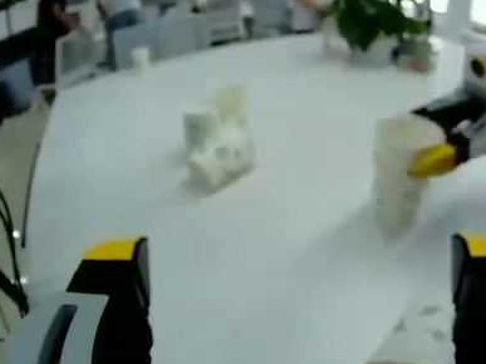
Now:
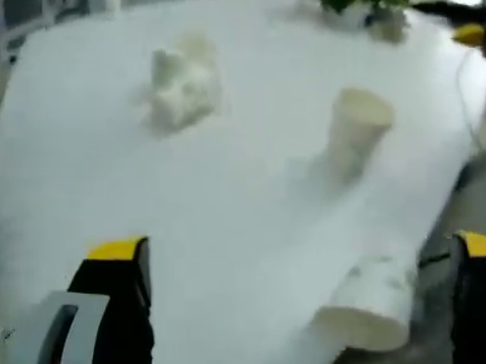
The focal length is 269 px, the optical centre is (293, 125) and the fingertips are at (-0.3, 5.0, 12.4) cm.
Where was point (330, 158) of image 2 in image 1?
[373, 208]
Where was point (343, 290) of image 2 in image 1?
[389, 344]
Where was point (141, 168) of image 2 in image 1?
[181, 231]
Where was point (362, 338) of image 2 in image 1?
out of view
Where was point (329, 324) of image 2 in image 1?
out of view
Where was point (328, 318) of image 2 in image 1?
out of view
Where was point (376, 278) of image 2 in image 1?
[421, 329]
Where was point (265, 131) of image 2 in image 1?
[304, 185]
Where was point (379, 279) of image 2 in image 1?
[425, 331]
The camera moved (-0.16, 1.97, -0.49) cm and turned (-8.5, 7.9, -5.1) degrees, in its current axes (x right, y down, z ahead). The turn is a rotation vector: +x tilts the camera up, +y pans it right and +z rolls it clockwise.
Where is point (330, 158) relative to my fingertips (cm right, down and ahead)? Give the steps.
In image 1: (373, 208)
Lens distortion: too large to triangulate
Depth ≈ 33.7 cm
Right of the camera ≈ 4.7 cm
Down from the camera ≈ 4.3 cm
From the fingertips = (right, down, depth) − fingertips = (4.7, 4.3, 33.7) − (-0.3, 5.0, 12.4) = (5.0, -0.7, 21.3) cm
Would the fingertips close on that exact spot? no
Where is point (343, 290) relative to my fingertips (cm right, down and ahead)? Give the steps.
In image 1: (389, 344)
Lens distortion: too large to triangulate
Depth ≈ 16.4 cm
Right of the camera ≈ 3.6 cm
Down from the camera ≈ 11.9 cm
From the fingertips = (right, down, depth) − fingertips = (3.6, 11.9, 16.4) − (-0.3, 5.0, 12.4) = (3.9, 6.9, 4.0) cm
Would the fingertips close on that exact spot? no
